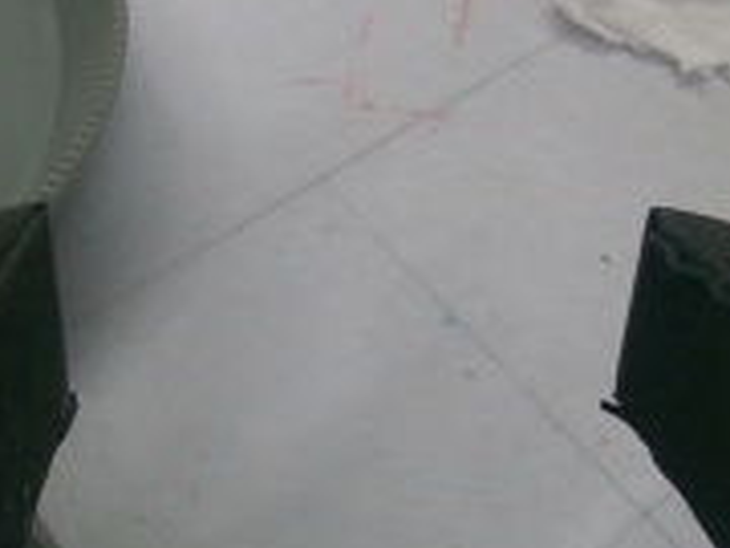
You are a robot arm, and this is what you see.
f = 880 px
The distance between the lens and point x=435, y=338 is 17.2 cm.
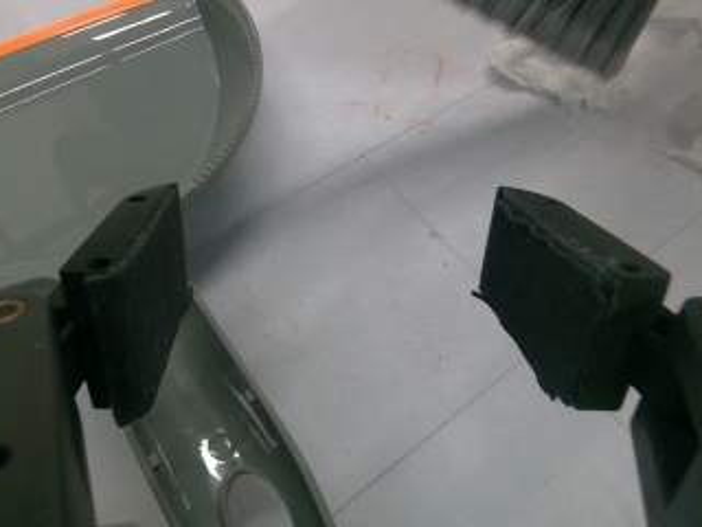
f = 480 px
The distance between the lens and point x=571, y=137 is 20.1 cm.
